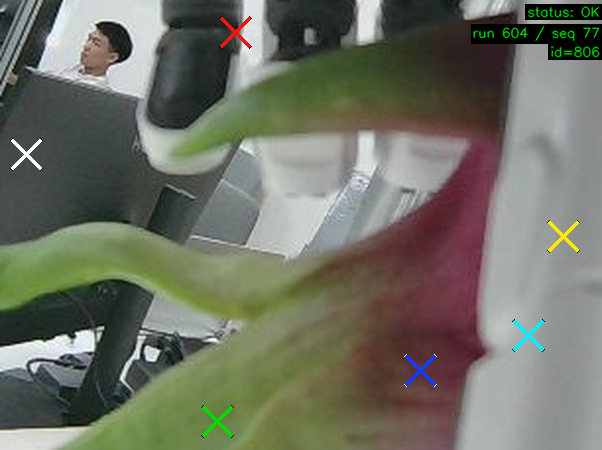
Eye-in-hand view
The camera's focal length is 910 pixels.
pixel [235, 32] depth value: 6.1 inches
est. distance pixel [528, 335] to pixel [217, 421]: 2.4 inches
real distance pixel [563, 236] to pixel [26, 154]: 29.8 inches
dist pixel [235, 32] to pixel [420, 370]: 2.9 inches
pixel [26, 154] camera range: 30.7 inches
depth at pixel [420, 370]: 4.3 inches
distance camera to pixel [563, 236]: 2.7 inches
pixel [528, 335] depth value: 2.8 inches
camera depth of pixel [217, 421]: 4.8 inches
